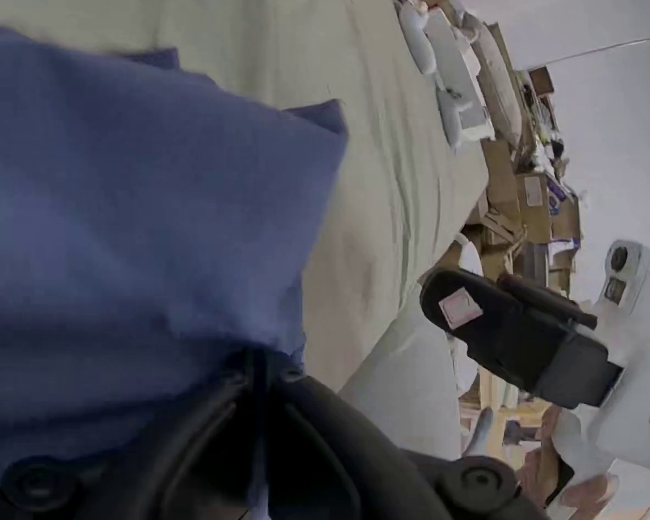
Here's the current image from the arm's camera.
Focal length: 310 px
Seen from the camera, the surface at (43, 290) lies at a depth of 6.1 centimeters.
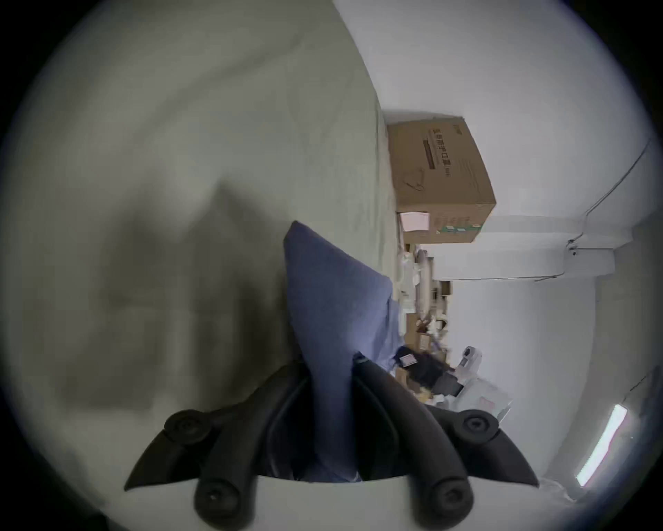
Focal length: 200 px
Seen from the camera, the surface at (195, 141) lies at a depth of 6.2 centimeters.
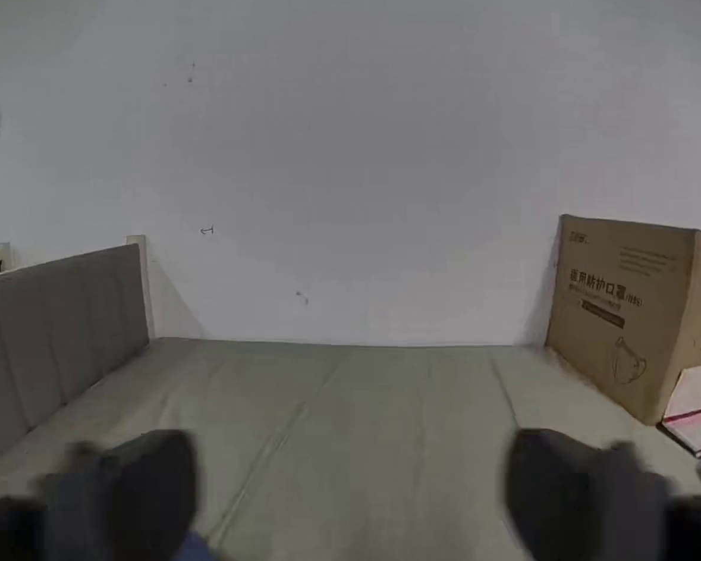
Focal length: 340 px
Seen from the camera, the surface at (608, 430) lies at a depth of 59.4 centimeters.
